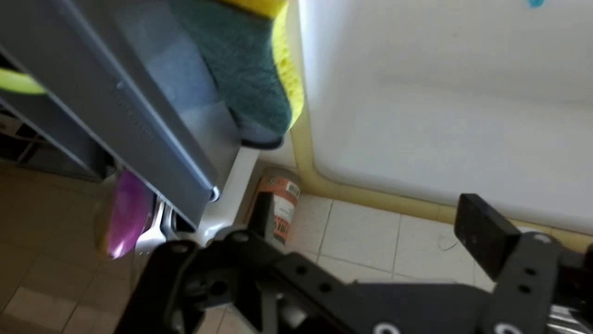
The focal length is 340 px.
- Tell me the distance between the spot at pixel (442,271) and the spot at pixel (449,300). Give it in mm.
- 438 mm
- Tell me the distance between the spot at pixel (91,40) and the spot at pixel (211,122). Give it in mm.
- 123 mm
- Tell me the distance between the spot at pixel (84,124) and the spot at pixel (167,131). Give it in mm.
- 61 mm
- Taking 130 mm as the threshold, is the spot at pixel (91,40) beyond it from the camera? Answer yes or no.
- yes
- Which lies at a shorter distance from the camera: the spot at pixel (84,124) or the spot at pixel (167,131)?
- the spot at pixel (84,124)
